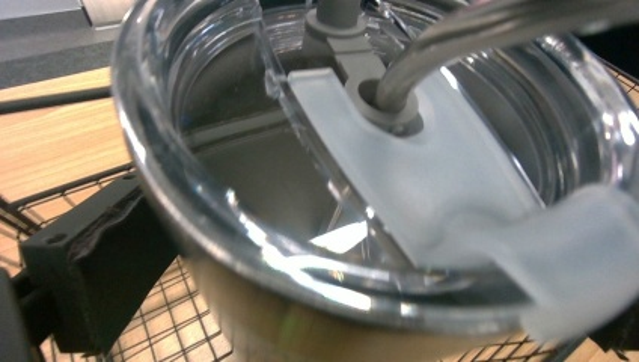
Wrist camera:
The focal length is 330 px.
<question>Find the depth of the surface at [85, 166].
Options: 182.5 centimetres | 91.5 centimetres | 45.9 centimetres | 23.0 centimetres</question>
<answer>23.0 centimetres</answer>
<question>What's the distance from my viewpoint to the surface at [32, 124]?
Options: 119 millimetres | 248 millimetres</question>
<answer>248 millimetres</answer>
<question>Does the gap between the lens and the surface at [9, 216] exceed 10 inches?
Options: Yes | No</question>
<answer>No</answer>
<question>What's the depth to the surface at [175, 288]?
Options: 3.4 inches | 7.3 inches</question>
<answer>7.3 inches</answer>
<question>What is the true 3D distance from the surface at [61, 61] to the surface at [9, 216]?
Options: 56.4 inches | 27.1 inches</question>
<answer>56.4 inches</answer>
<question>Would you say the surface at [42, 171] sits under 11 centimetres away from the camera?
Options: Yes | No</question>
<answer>No</answer>
